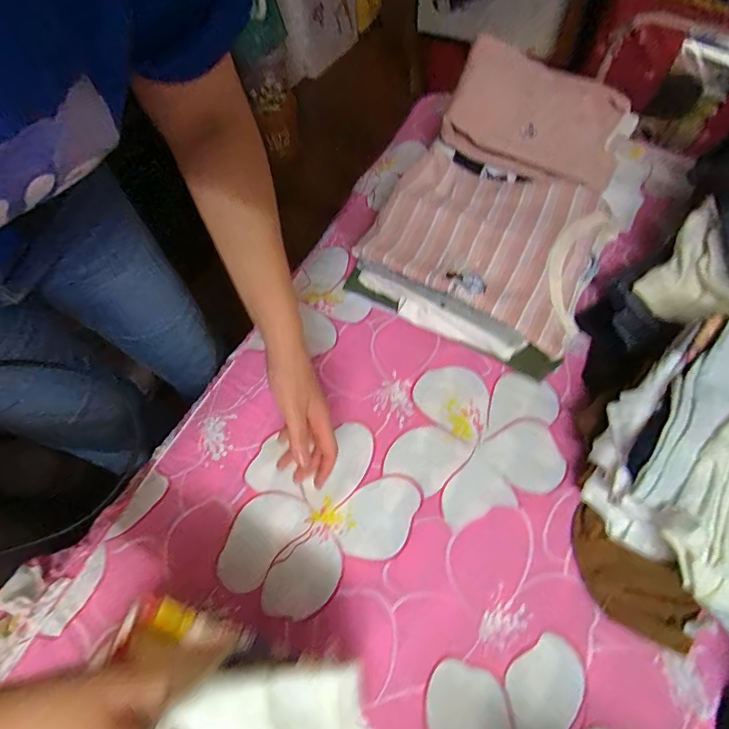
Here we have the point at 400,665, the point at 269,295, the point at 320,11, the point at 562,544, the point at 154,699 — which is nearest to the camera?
the point at 154,699

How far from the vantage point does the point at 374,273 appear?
0.60 m

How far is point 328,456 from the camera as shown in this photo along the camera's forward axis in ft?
1.39

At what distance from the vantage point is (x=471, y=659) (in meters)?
0.44

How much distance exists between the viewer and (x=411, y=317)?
593mm

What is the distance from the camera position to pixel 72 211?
45.9 centimetres

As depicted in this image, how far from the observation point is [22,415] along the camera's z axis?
0.52 m

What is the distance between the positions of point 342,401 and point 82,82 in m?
0.42

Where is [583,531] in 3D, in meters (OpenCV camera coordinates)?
(0.258, 0.196, 0.482)

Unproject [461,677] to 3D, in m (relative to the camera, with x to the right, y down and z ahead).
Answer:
(0.102, 0.329, 0.430)

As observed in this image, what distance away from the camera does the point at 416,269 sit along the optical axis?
558 mm

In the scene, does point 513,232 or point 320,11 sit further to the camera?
point 320,11

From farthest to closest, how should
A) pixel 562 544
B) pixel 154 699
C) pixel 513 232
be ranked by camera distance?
pixel 513 232
pixel 562 544
pixel 154 699

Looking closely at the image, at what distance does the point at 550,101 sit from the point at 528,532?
67.6cm

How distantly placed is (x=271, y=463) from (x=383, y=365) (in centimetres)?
20.3

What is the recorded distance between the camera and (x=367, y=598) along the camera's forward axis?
46.5cm

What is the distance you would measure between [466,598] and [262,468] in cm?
28.6

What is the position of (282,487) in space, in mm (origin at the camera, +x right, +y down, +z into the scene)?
(-104, 156, 518)

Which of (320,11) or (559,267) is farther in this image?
(320,11)

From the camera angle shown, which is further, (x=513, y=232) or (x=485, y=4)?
(x=485, y=4)

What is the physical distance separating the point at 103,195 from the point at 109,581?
1.470ft

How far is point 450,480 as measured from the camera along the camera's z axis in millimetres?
513

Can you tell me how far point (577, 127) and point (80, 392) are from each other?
32.89 inches
